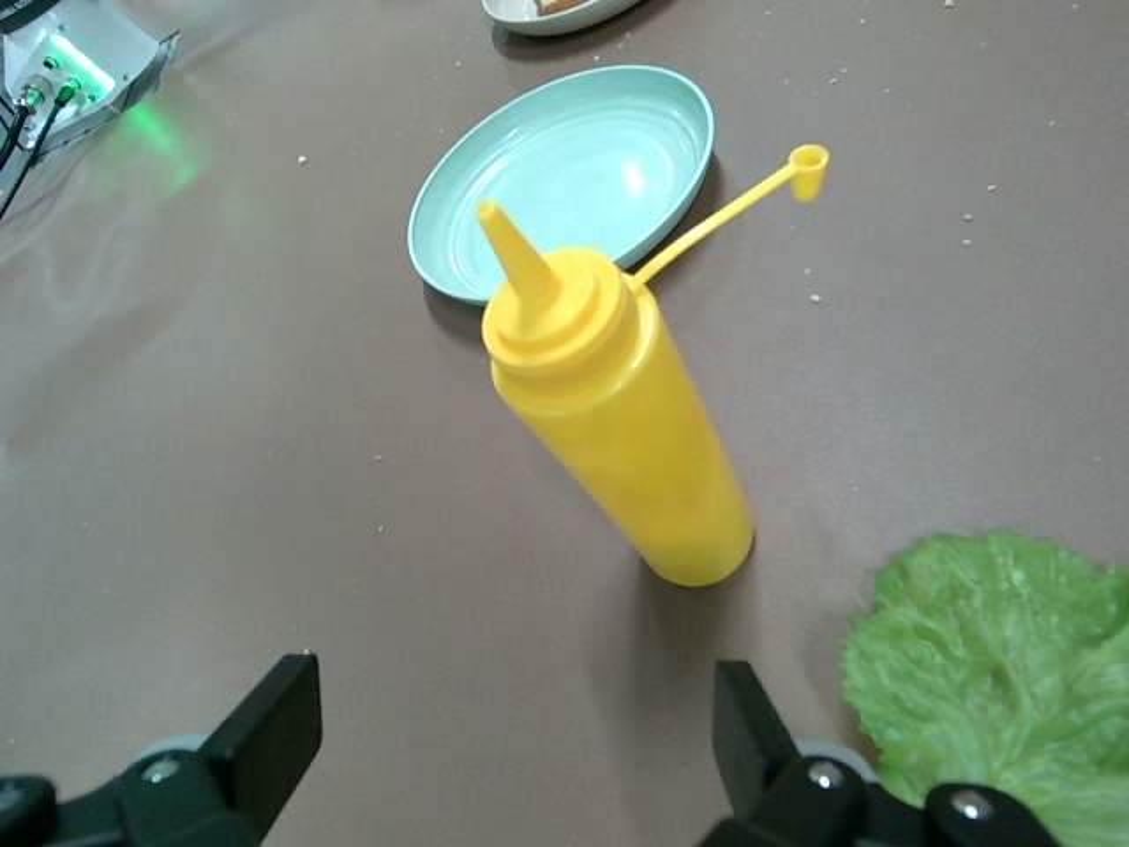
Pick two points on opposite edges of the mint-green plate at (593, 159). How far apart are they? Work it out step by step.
Real span ≈ 19.5 cm
Edge pixels: (411, 218), (711, 143)
Span in pixels = sqrt((711 - 411)^2 + (218 - 143)^2) = 309 px
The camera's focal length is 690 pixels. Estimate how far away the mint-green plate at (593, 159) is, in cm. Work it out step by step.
Depth = focal length * real span / span in pixels = 690 * 19.5 / 309 = 43.5 cm
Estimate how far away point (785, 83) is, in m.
0.413
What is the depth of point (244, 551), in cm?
38.1
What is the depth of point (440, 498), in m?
0.346
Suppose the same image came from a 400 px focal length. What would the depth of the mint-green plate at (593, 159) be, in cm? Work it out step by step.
Depth = focal length * real span / span in pixels = 400 * 19.5 / 309 = 25.2 cm
